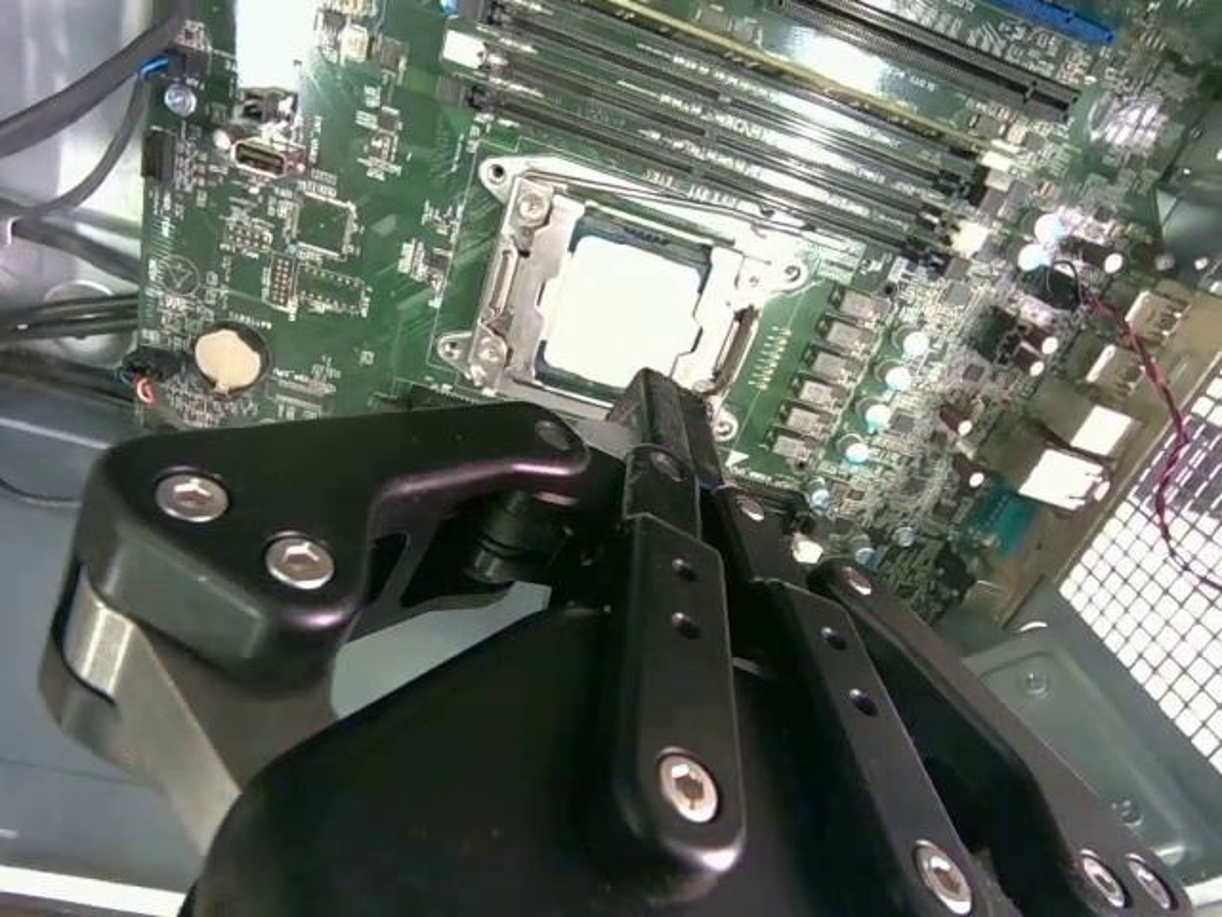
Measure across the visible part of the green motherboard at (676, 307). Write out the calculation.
Physical size: about 32.5 cm
Edges: (142, 307), (1188, 307)
Apparent size = 1188 - 142 = 1046 px
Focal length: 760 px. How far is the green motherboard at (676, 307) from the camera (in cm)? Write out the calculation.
Depth = focal length * physical size / apparent size = 760 * 32.5 / 1046 = 23.6 cm
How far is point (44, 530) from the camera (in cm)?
21.1
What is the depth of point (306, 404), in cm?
25.3
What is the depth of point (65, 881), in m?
0.132
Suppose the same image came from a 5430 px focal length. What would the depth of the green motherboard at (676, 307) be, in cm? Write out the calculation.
Depth = focal length * physical size / apparent size = 5430 * 32.5 / 1046 = 168.7 cm
